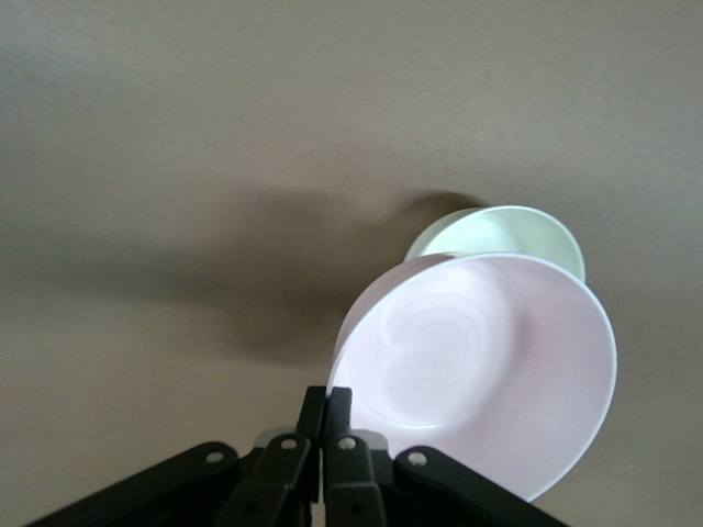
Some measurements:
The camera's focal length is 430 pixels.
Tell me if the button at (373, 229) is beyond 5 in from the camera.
No button in this image.
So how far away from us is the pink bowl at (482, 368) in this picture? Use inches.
7.8 in.
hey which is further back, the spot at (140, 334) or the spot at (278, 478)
The spot at (140, 334).
